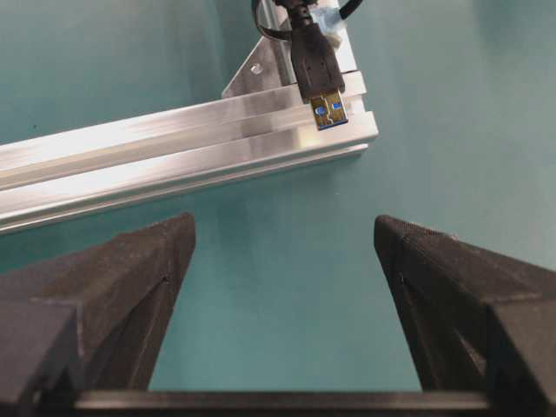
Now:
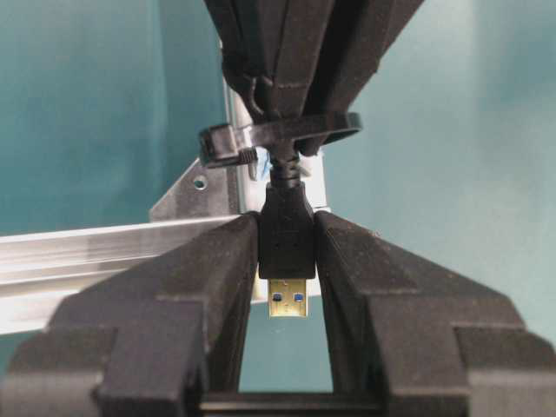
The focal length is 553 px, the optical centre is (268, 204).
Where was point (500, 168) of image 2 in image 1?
[500, 45]
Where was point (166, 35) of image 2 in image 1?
out of view
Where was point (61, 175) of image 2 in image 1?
[150, 90]
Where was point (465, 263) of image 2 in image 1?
[484, 123]
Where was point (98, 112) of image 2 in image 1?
[172, 41]
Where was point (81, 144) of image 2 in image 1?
[162, 66]
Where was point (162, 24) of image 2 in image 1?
out of view
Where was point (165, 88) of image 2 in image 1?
[220, 17]
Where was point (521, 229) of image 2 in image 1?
[528, 91]
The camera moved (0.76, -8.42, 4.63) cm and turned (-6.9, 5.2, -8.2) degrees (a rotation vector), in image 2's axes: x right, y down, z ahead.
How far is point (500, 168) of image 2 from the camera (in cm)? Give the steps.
Match in image 1: (500, 45)
Lens distortion: small
With the camera's turn undone = (500, 45) rotated by (6.9, -5.2, 8.2) degrees = (476, 9)
Disparity in y = 9 - 168 = -159 px
Pixels from centre = 9 - 204 = -195 px
Depth = (focal length · move down - pixels from centre · move ahead) / disparity = (553 · (-8.42) - (-195) · 4.63) / (-159) = (-4656.26 - (-902.85)) / (-159) = -3753.41 / (-159) = 23.6 cm
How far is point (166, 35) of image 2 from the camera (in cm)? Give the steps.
Match in image 1: out of view, so can't triangulate
Estimated depth ≈ 21.3 cm
